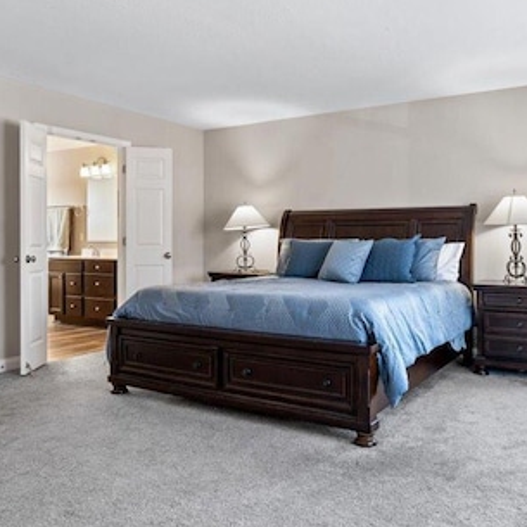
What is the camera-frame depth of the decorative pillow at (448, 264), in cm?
474.6
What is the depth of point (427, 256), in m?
4.54
